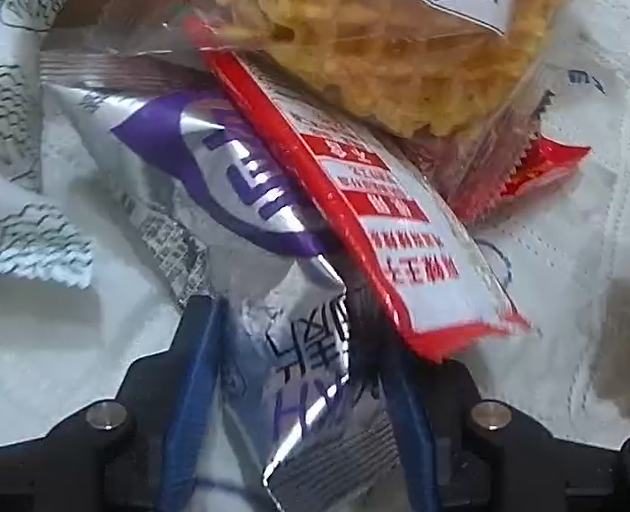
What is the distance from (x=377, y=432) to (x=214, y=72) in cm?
8.8

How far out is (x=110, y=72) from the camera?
11.8 cm

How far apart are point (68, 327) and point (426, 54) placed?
110 mm

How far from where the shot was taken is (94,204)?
14.0 centimetres

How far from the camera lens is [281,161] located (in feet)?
0.37

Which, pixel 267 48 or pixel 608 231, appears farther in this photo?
pixel 608 231

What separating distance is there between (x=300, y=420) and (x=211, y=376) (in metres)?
0.02

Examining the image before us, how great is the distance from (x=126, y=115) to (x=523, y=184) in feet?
0.42

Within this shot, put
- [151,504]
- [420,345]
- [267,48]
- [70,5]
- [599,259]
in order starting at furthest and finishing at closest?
[599,259]
[70,5]
[267,48]
[420,345]
[151,504]

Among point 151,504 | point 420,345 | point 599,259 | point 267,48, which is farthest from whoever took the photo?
point 599,259

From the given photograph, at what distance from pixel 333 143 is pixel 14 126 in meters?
0.08

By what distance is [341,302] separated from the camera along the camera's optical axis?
0.10m

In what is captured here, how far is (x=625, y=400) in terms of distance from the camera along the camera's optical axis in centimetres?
16.1

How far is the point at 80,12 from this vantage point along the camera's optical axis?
154 millimetres

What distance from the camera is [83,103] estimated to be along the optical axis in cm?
11.6

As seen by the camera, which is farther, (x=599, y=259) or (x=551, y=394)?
(x=599, y=259)

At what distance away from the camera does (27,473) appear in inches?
2.74

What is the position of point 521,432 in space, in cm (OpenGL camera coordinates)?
(3.2, -2.8, -7.8)

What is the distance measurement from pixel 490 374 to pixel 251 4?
119mm

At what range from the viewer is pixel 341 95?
122 mm

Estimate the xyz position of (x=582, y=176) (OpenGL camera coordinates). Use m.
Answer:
(0.106, 0.028, -0.195)

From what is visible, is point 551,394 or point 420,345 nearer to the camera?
point 420,345

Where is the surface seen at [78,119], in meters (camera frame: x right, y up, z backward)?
(-0.057, 0.031, -0.118)
